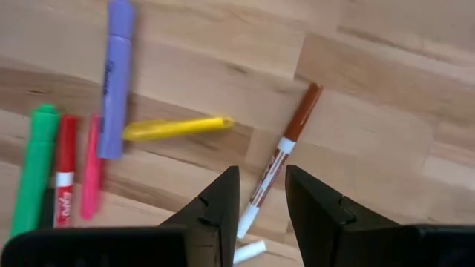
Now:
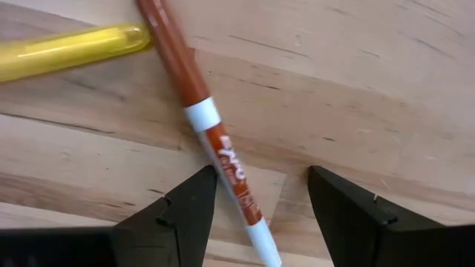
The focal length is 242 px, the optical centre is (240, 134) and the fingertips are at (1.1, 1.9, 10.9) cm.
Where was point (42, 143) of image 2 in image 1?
[169, 169]
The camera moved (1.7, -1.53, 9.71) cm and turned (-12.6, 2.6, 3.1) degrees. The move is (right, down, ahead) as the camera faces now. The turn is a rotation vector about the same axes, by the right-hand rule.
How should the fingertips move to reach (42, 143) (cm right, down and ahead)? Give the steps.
Match in image 1: (169, 169)
Lens distortion: small
Corrected for the turn = (169, 169) rotated by (12.6, -2.6, -3.1) degrees = (158, 120)
Shift in x = 158 − 42 = 116 px
Pixels from centre = 158 − 240 = -82 px
Depth = (focal length × move right − pixels from centre × move ahead) ÷ shift = (242 × 1.7 − (-82) × 9.71) ÷ 116 = (411.4 − (-796.22)) ÷ 116 = 1207.62 ÷ 116 = 10.4 cm
Right of the camera = (x − centre x) × depth ÷ focal length = (42 − 240) × 10.4 ÷ 242 = -8.5 cm
Down from the camera = (y − centre y) × depth ÷ focal length = (143 − 134) × 10.4 ÷ 242 = 0.4 cm
From the fingertips = (right, down, depth) − fingertips = (-8.5, 0.4, 10.4) − (1.1, 1.9, 10.9) = (-9.6, -1.5, -0.5) cm
Between the fingers? no
